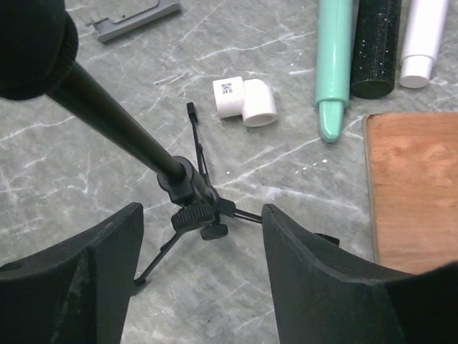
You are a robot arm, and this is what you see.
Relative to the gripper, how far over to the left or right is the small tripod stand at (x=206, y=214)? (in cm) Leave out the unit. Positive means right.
+0.2

